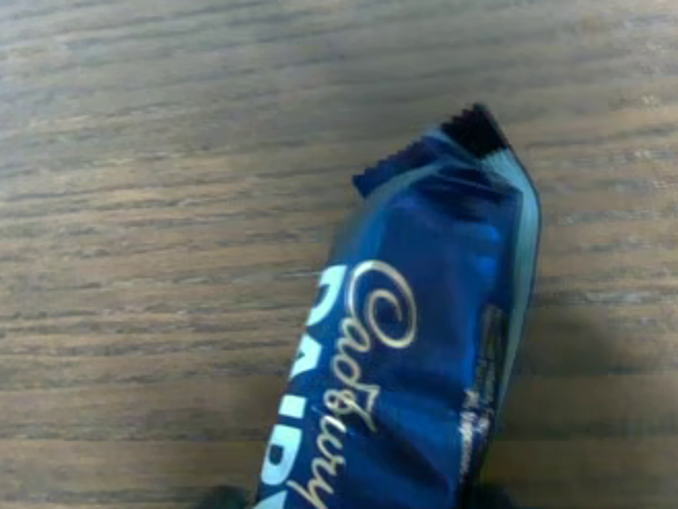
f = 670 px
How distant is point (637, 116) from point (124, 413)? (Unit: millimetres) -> 106 mm
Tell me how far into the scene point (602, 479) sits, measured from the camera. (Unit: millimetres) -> 99 mm
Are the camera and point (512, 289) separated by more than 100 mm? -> no
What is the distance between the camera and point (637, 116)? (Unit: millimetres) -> 121 mm
